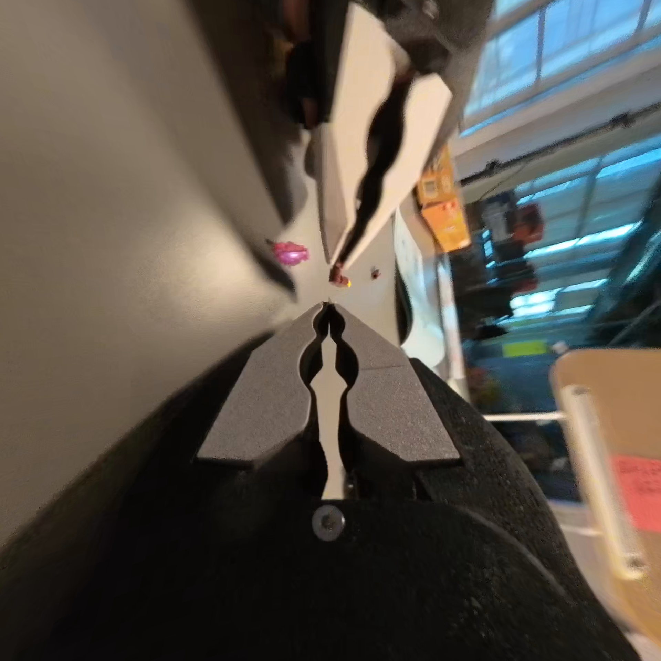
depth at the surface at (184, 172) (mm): 107
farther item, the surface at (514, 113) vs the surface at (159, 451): surface at (514, 113)
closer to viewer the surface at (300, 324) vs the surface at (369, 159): surface at (300, 324)
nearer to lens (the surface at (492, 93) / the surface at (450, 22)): surface at (450, 22)
